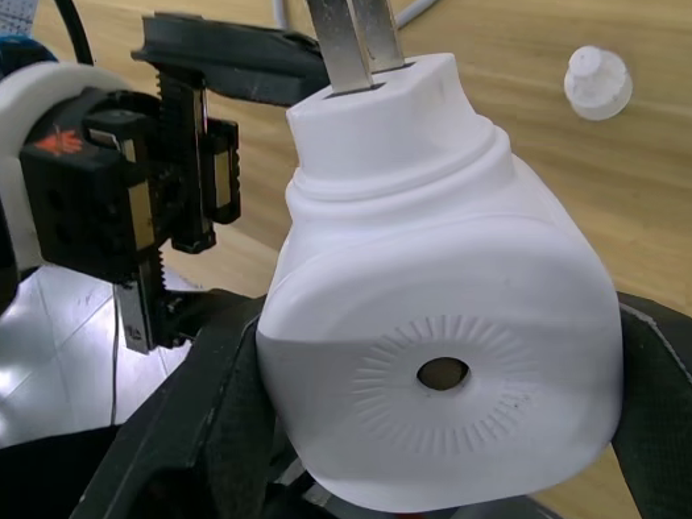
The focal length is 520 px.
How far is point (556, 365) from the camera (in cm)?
7.8
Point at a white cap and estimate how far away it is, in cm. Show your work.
Position in the image: (597, 82)
Edges: (564, 75), (632, 94)
Span in the image = sqrt((632 - 564)^2 + (94 - 75)^2) = 71 px
Actual span: about 3.2 cm
Distance = focal length * actual span / span in the image = 520 * 3.2 / 71 = 23.4 cm
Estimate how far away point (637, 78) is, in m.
0.228
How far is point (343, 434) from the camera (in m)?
0.085
